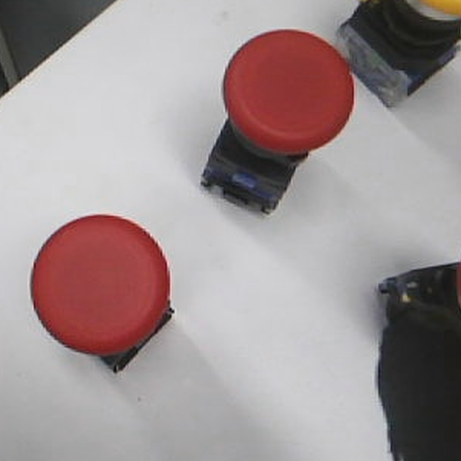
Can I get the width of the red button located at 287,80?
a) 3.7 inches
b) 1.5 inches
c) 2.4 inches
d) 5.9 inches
b

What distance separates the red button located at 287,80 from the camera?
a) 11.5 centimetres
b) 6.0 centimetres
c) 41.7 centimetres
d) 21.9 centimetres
d

